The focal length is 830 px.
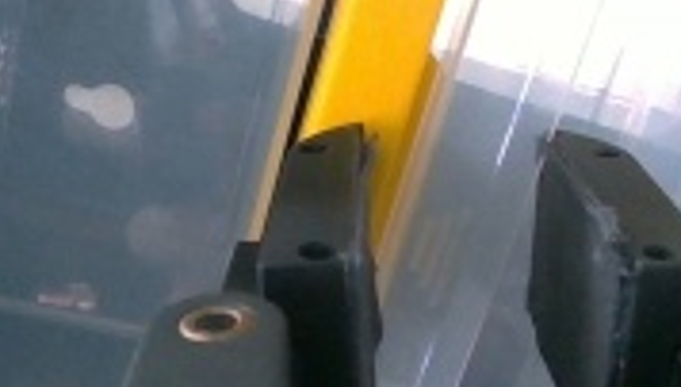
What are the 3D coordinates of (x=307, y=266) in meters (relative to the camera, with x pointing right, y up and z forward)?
(-0.003, -0.007, 0.076)

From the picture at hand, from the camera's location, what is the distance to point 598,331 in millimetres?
86

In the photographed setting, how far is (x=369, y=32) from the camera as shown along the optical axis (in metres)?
0.101

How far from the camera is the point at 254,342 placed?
0.241 feet

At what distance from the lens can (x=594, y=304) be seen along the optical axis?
8.7cm

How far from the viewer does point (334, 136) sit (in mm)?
100

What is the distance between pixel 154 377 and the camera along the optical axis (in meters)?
0.070

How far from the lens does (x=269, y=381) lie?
0.069 meters

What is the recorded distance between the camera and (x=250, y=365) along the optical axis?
0.231 ft

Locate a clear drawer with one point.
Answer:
[457,293]

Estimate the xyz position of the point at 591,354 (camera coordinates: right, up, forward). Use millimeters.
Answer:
(28, -18, 88)
